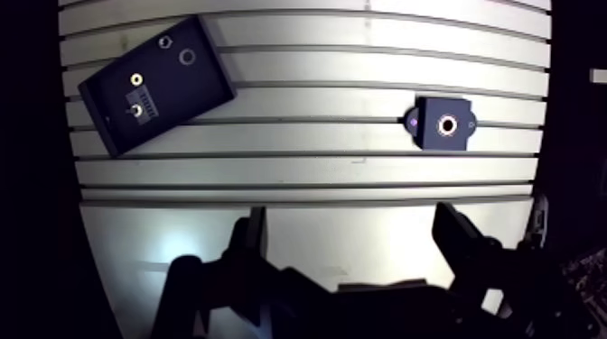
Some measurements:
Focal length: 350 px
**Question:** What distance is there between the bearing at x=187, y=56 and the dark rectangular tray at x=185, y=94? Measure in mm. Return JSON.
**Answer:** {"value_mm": 53}

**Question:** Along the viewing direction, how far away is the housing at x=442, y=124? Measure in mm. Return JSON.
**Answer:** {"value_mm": 453}

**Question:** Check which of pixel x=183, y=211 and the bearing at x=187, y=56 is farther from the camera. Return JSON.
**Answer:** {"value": "pixel x=183, y=211"}

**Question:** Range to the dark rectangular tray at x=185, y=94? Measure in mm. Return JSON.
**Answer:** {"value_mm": 457}

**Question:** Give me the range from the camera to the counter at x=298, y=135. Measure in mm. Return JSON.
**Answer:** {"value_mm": 485}

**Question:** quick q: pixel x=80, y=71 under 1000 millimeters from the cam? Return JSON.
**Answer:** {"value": true}

